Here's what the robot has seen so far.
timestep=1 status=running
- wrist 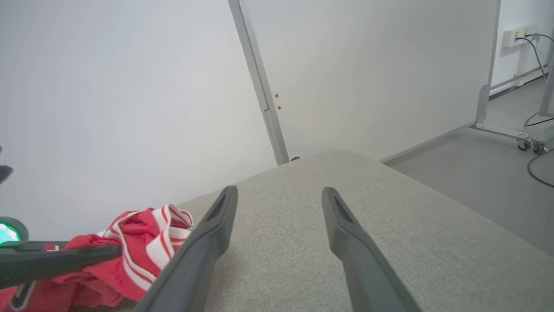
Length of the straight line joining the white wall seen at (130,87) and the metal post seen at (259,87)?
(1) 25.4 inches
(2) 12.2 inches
2
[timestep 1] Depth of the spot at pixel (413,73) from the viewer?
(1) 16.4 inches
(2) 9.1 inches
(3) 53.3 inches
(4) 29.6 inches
4
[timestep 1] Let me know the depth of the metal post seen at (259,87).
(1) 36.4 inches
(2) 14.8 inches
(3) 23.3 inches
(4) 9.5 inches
3
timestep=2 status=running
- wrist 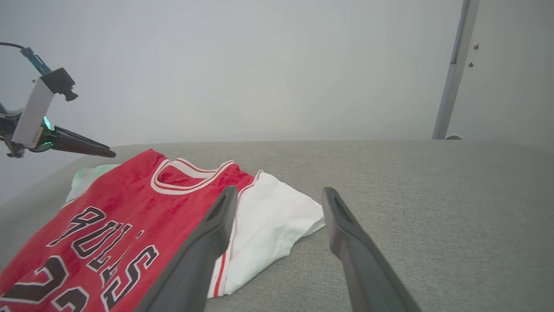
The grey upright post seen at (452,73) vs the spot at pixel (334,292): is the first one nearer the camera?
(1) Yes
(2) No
2
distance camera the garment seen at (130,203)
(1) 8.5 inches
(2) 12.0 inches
2
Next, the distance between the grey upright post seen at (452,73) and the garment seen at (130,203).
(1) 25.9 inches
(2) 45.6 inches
1
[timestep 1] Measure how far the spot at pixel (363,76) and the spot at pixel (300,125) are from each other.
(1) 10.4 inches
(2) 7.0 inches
1
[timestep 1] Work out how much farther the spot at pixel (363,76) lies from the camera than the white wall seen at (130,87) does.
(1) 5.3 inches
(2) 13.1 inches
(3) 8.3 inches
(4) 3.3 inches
3
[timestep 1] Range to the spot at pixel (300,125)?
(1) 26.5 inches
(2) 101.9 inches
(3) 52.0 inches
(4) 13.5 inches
1
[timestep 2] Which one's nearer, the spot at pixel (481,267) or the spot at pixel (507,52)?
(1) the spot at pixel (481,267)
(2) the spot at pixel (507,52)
1
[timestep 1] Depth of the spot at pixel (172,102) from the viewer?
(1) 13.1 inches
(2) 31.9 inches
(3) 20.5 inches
3
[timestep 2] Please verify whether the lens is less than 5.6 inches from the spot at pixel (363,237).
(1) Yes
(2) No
1
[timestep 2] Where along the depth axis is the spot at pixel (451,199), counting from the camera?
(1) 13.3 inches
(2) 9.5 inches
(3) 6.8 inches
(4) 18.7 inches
2
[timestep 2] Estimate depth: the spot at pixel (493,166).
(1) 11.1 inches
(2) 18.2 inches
1
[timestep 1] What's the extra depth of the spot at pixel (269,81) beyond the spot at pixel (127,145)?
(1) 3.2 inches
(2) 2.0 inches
1
